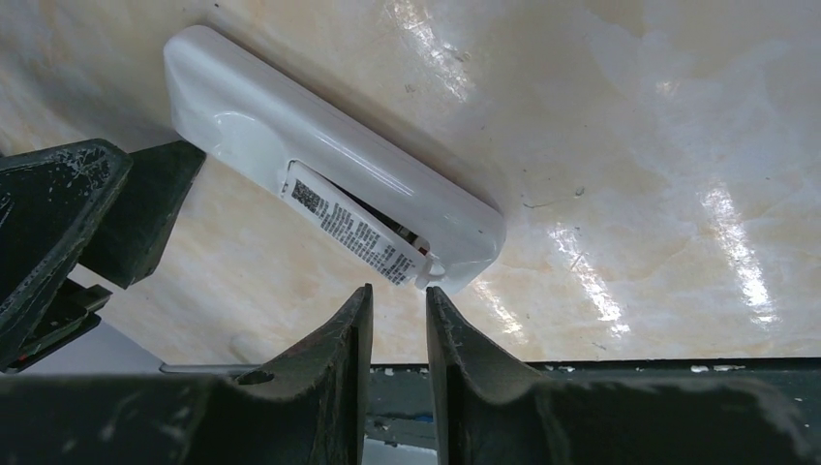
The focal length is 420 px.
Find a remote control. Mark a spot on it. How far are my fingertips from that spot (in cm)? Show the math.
Where the fingertips would meet: at (399, 293), depth ≈ 14.9 cm
Remote control: at (329, 199), depth ≈ 14.2 cm
Forward = object depth − fingertip depth = 14.2 − 14.9 = -0.7 cm
Right of the fingertips ≈ -2.4 cm
Down from the fingertips ≈ -3.3 cm
Distance = √(forward² + right² + down²) = √((-0.7)² + (-2.4)² + (-3.3)²) = 4.1 cm
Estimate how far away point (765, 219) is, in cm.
11.5
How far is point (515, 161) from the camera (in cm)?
13.4
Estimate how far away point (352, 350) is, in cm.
9.6
